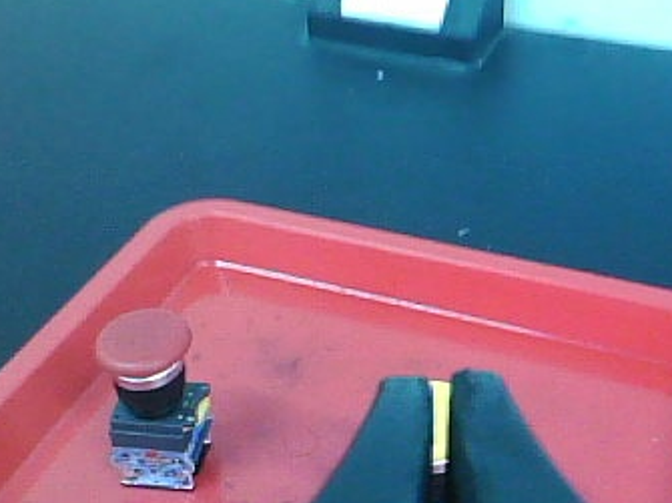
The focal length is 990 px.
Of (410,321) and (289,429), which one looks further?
(410,321)

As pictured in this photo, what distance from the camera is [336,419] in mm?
483

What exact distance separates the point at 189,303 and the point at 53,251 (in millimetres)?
103

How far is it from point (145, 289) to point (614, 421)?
10.07 inches

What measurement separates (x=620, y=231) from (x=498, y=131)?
0.142 m

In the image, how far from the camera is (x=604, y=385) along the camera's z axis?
492 mm

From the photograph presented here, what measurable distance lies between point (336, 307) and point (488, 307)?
8.5 centimetres

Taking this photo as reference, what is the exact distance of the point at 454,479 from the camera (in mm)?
101

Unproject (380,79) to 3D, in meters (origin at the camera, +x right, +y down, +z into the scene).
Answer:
(0.034, -0.137, 0.776)

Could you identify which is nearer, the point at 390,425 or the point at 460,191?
the point at 390,425

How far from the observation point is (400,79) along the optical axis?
0.775 metres

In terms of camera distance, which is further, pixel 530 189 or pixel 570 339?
pixel 530 189

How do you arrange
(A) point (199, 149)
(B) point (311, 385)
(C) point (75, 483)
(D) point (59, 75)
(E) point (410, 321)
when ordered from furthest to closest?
1. (D) point (59, 75)
2. (A) point (199, 149)
3. (E) point (410, 321)
4. (B) point (311, 385)
5. (C) point (75, 483)

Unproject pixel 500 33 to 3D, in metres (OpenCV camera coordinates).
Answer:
(0.141, -0.189, 0.834)

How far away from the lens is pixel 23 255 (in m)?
0.608

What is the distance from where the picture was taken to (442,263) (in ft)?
1.740

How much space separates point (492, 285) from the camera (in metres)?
0.523

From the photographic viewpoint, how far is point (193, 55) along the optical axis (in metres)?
0.818

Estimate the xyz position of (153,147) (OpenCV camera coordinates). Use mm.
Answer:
(-127, -73, 704)

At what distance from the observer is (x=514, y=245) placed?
1.947 feet

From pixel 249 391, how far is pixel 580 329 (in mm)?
173

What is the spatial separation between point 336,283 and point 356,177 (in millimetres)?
122

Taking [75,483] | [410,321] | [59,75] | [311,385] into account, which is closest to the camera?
[75,483]
